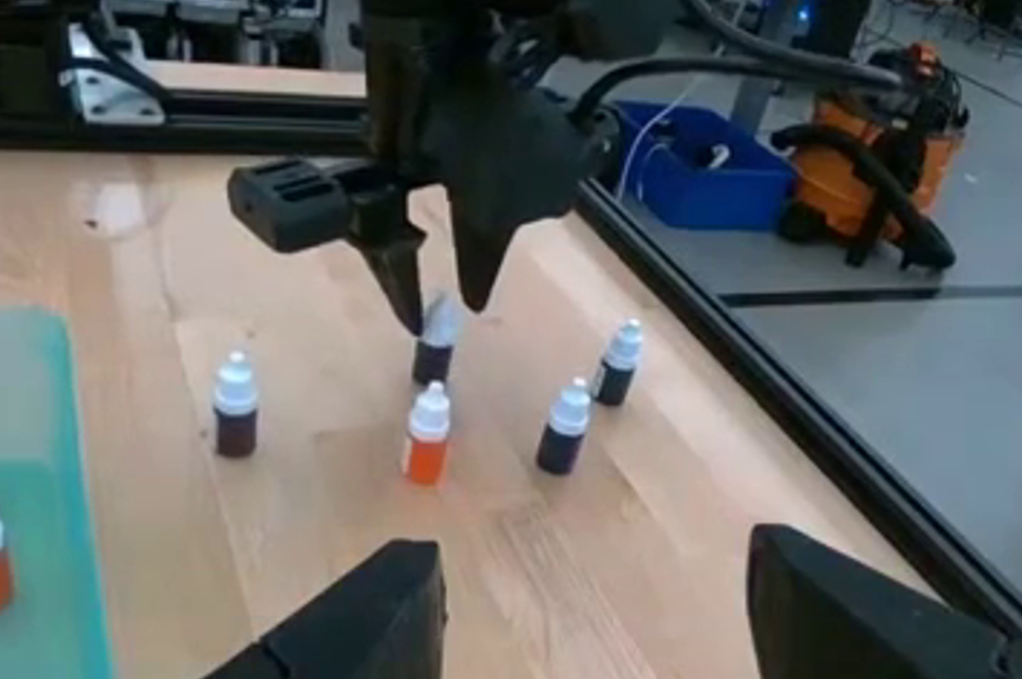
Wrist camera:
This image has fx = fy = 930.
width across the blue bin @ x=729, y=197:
20in.
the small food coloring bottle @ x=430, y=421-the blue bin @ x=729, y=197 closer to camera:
The small food coloring bottle.
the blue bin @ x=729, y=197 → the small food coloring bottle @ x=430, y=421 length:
100in.
